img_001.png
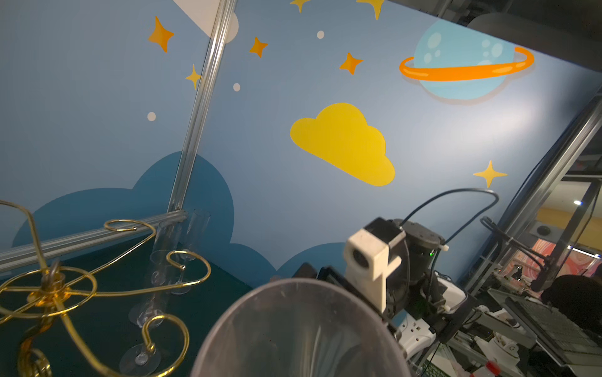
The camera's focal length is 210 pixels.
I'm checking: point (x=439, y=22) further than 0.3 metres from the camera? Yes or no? Yes
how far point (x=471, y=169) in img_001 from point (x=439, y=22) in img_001 Around 0.378 metres
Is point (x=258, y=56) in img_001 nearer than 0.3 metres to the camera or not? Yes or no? No
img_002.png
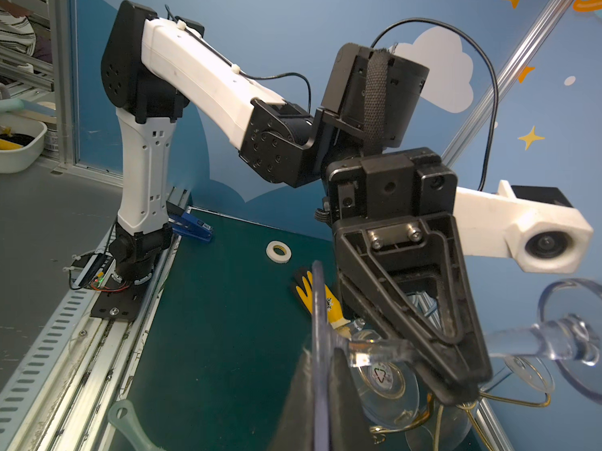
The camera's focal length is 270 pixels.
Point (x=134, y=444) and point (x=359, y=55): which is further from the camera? Point (x=134, y=444)
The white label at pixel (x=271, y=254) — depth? Around 0.808 metres
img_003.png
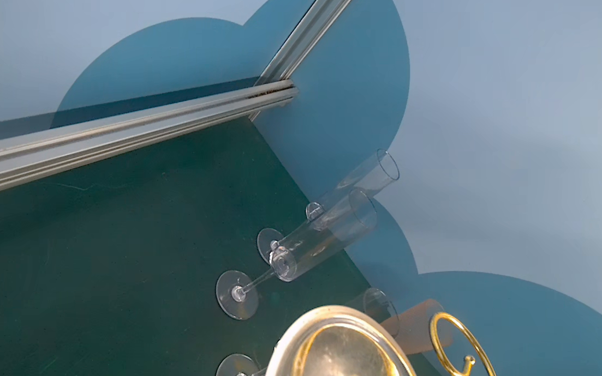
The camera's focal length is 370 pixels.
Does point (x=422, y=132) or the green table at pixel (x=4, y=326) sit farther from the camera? Point (x=422, y=132)
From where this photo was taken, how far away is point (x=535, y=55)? Around 0.537 metres
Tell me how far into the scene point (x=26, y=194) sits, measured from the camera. Around 0.390 metres
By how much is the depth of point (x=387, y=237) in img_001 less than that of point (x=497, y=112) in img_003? 0.382 metres
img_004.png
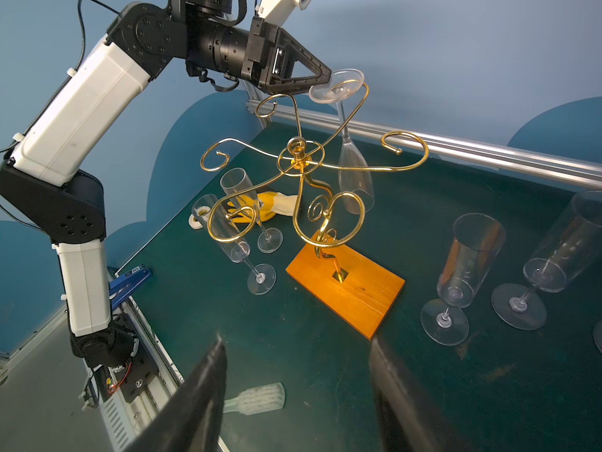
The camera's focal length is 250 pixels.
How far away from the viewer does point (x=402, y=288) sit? Around 0.502 metres
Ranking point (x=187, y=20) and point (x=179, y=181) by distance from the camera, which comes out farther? Point (x=179, y=181)
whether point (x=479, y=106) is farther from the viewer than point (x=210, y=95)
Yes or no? No
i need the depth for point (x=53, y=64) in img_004 Around 0.517 metres
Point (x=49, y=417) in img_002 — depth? Around 0.404 metres
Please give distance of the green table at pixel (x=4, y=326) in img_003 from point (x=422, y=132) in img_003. Around 0.608 metres
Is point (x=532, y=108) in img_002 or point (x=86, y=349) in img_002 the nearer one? Point (x=86, y=349) in img_002
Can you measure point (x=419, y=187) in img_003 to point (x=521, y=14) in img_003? Around 0.275 metres
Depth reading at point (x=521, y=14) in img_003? Around 0.530 metres
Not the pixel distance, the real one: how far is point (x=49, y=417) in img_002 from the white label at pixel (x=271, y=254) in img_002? Around 0.512 metres
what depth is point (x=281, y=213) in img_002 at Around 0.902 metres
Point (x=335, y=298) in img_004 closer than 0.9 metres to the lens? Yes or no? Yes
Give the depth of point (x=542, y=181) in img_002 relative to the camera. Around 0.597 metres
